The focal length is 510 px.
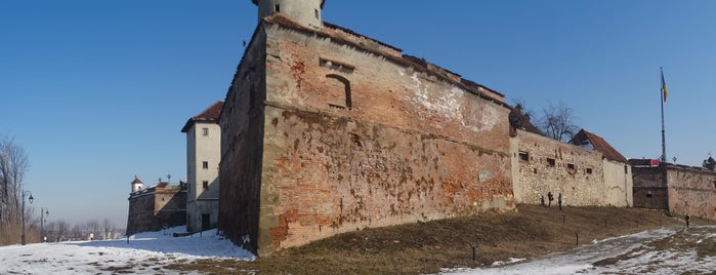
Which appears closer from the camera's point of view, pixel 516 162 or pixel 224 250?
pixel 224 250

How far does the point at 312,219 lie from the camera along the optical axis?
48.7 ft

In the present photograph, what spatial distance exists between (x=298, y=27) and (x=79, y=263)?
8.80 m

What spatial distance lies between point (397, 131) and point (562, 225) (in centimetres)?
969

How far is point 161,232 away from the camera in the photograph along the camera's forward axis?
41.4 m

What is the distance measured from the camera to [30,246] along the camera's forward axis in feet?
55.1

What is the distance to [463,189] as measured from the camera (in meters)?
21.1

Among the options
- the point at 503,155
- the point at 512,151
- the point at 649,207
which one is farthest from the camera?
the point at 649,207

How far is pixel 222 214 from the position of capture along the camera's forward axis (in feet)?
75.0

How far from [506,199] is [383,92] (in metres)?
9.43

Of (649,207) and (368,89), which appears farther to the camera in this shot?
(649,207)

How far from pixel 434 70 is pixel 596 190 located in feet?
66.7

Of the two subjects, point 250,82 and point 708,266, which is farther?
point 250,82

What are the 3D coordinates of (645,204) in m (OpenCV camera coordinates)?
(23.16, 5.40, 41.16)

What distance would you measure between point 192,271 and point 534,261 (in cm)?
910

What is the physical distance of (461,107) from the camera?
73.1 feet

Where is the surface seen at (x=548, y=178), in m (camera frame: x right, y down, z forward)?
(11.65, 2.47, 31.27)

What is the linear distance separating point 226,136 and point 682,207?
37.8m

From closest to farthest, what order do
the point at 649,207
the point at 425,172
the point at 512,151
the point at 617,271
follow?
the point at 617,271 < the point at 425,172 < the point at 512,151 < the point at 649,207

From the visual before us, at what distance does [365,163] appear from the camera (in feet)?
55.4

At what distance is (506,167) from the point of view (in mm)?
24609

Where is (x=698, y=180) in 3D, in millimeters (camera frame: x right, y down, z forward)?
(29405, 3676, 44219)

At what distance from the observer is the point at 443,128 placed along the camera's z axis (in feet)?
67.9
